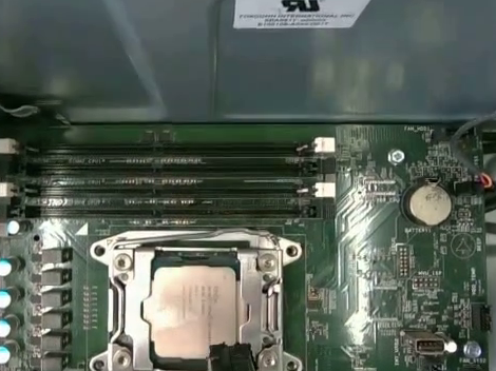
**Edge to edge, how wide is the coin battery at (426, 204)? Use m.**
0.023 m

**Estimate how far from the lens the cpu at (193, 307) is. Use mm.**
196 mm

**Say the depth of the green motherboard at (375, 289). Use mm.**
204 mm

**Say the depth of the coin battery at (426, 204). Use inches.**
7.9 in

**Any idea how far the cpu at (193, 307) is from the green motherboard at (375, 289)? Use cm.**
8.9 cm

